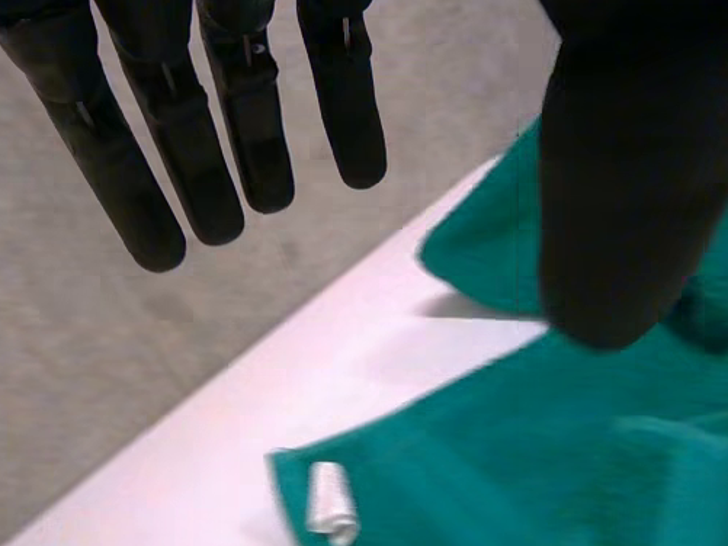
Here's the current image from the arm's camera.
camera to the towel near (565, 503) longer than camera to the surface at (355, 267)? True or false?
False
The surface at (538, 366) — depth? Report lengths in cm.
34.1 centimeters from the camera.
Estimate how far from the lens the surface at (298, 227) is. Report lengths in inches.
Looks like 30.6 inches.
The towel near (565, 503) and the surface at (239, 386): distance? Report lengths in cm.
About 42.3 centimeters.
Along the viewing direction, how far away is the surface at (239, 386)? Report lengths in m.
0.616 meters or so.
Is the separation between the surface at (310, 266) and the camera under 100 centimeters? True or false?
True
